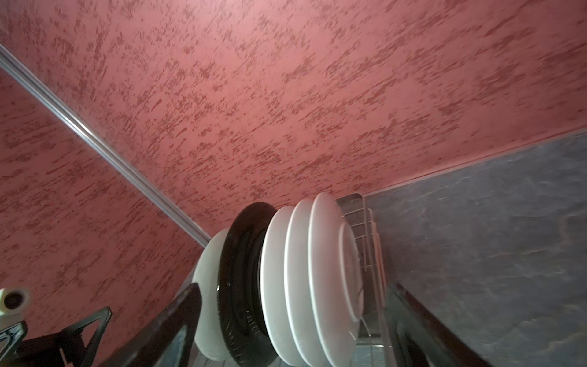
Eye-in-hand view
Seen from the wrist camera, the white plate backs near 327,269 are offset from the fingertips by 1.6 inches right.
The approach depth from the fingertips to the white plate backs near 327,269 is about 3.6 inches.
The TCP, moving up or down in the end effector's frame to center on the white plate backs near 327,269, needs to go 3.5 inches down.
